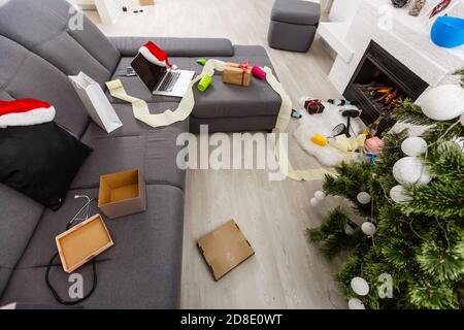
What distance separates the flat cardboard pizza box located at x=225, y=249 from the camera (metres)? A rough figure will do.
1.6 m.

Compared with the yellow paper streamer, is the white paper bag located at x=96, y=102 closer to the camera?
Yes.

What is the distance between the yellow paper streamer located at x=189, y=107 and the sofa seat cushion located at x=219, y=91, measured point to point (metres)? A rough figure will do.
0.3 m.

